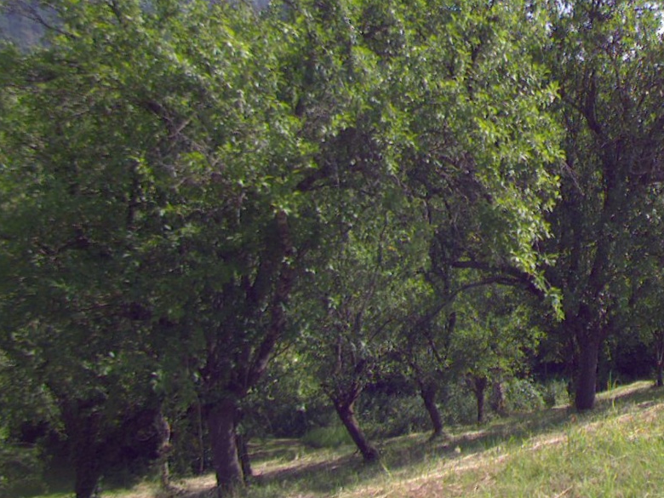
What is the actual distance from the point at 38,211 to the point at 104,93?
45.4 inches

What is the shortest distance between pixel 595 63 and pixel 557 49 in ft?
4.47

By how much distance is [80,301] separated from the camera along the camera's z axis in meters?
8.35

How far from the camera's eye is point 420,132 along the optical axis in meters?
7.49

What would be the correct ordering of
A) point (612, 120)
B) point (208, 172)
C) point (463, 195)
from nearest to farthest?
point (208, 172) → point (463, 195) → point (612, 120)

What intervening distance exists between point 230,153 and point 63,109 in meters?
3.34

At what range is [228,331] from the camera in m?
8.32

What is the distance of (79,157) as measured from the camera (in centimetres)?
811

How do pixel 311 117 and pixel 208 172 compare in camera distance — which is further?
pixel 311 117

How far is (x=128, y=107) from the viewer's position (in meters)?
8.15

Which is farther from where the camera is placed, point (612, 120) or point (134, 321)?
point (612, 120)

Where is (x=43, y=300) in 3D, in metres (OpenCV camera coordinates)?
(-2.42, 0.42, 7.81)

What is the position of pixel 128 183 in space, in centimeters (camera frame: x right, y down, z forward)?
(-159, -51, 718)

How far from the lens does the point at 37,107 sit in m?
9.04

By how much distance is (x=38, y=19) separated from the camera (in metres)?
7.84

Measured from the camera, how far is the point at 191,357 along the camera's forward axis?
818 centimetres

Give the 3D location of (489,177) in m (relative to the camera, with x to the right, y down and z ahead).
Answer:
(1.45, -0.63, 7.63)

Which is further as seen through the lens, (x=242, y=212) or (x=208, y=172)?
(x=242, y=212)

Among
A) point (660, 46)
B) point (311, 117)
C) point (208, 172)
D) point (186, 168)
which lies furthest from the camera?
point (660, 46)

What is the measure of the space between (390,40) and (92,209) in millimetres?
3303

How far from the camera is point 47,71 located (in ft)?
26.6

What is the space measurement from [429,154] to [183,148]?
237cm

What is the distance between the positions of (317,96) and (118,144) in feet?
5.50
